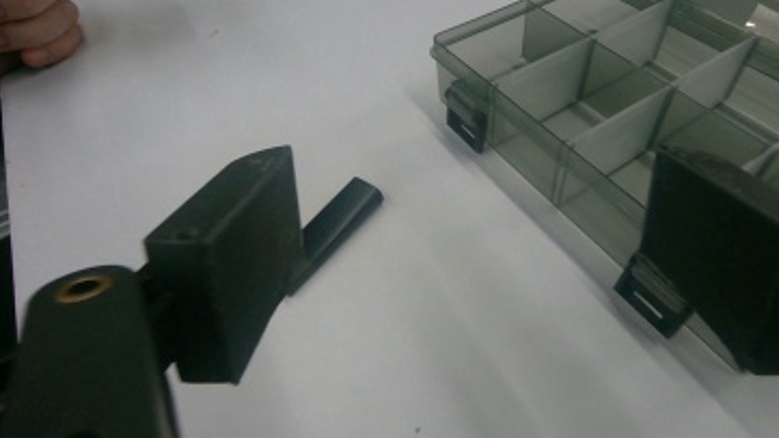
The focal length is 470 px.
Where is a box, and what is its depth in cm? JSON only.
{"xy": [534, 156], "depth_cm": 20.7}
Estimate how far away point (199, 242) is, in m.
0.07
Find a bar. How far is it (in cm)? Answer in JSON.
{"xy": [339, 216], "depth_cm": 20.8}
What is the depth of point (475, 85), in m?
0.22
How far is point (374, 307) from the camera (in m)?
0.19
